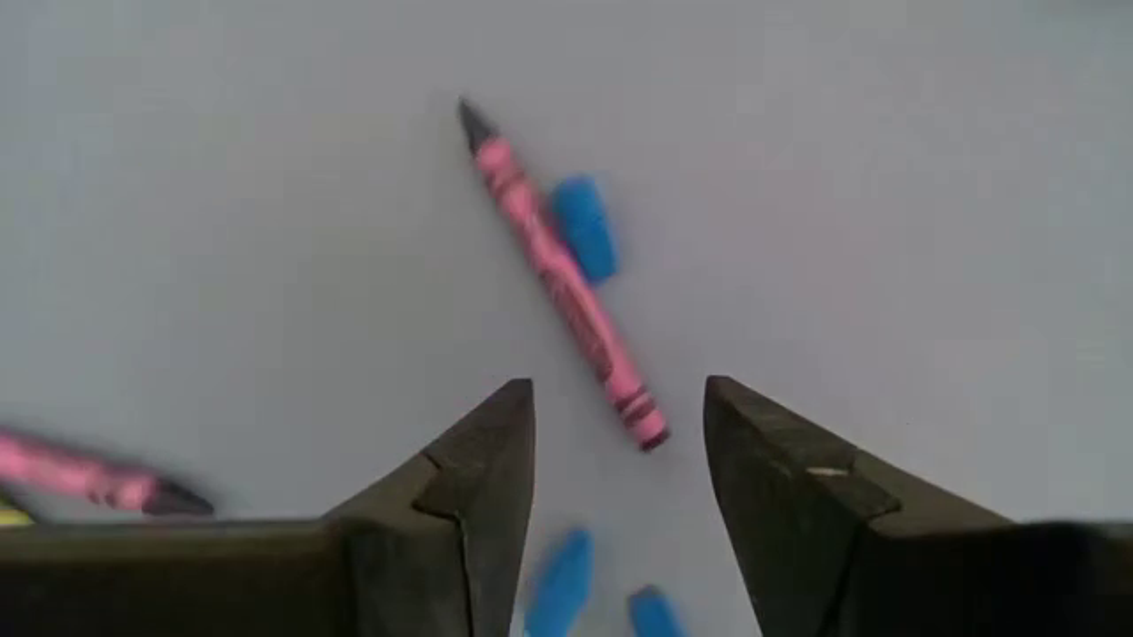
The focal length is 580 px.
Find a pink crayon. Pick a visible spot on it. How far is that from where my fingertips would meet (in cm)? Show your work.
Where the fingertips would meet: at (621, 413), depth ~ 10.9 cm
Pink crayon: at (514, 191), depth ~ 13.6 cm
Forward = object depth - fingertip depth = 13.6 - 10.9 = 2.7 cm
Right of the fingertips ~ -2.3 cm
Down from the fingertips ~ -4.7 cm
Straight-line distance = sqrt(forward**2 + right**2 + down**2) = sqrt(2.7**2 + (-2.3)**2 + (-4.7)**2) = 5.9 cm
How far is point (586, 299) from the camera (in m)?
0.137
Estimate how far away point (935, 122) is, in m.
0.147
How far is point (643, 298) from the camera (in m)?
0.142
